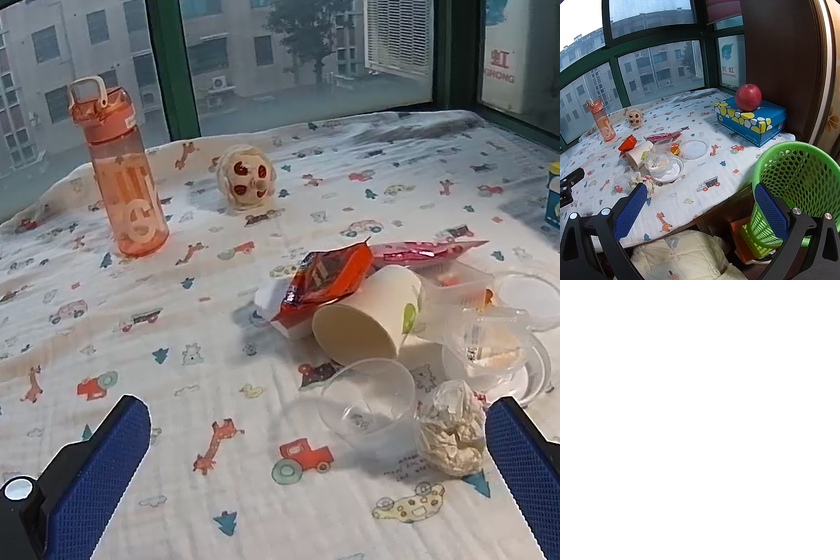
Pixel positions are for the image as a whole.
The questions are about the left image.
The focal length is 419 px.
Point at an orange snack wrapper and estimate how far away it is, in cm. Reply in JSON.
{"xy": [329, 278], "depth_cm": 31.7}
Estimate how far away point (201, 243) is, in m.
0.52
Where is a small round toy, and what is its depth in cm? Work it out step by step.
Location: (243, 178)
Endpoints: (246, 145), (246, 210)
Apparent size = 210 − 145 = 65 px
True size ≈ 9.1 cm
Depth = focal length × true size / apparent size = 419 × 9.1 / 65 = 58.7 cm
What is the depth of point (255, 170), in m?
0.54
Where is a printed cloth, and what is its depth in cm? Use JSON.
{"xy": [246, 522], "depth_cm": 24.2}
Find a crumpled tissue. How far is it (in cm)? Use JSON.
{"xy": [450, 434], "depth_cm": 24.4}
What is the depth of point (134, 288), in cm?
45.4
